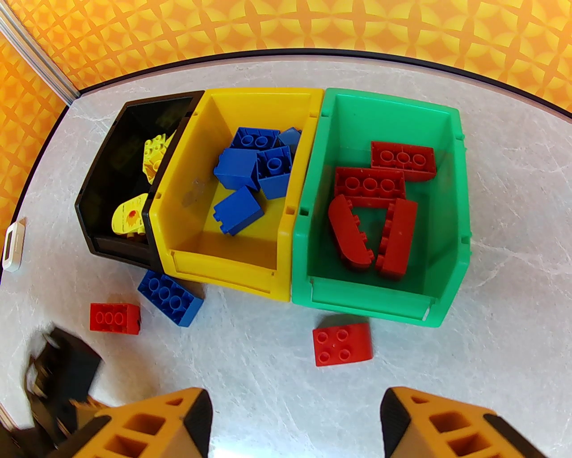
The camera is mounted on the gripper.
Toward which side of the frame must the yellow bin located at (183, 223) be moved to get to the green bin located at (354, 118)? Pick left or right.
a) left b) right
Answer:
b
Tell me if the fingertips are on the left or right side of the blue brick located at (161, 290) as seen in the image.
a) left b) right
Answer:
b
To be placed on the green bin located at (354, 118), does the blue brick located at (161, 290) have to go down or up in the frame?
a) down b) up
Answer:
b
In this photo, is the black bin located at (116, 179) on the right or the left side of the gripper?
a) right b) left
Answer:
b
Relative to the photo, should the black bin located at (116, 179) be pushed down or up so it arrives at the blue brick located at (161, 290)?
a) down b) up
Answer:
a
